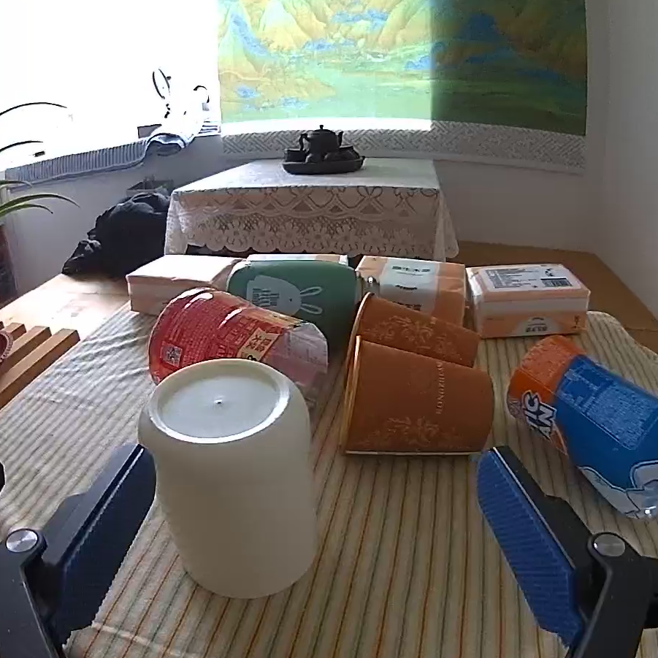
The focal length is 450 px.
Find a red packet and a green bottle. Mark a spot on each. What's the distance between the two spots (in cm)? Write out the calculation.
Red packet: at (232, 342), depth: about 26.2 cm
Green bottle: at (294, 291), depth: about 35.5 cm
Gap in the image plane: about 4.9 cm
Depth gap = 35.5 - 26.2 = 9.3 cm
Distance = sqrt(gap in the image plane^2 + depth gap^2) = sqrt(4.9^2 + 9.3^2) = 10.5 cm
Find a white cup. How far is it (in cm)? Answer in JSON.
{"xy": [232, 477], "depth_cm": 15.3}
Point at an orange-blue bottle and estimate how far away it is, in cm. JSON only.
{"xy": [601, 422], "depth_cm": 20.8}
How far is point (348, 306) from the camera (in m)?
0.356
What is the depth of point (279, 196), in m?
1.095
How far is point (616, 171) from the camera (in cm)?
131.7
